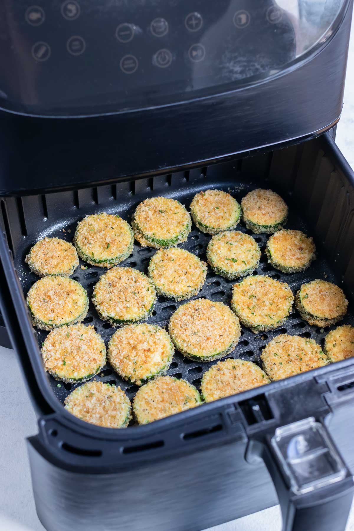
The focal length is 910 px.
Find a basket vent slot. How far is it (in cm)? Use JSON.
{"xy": [143, 447], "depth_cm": 51.5}
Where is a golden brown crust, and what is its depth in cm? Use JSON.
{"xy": [204, 329], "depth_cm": 68.5}
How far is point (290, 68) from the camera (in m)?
0.587
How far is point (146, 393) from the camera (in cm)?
64.3
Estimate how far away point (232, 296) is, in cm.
71.7
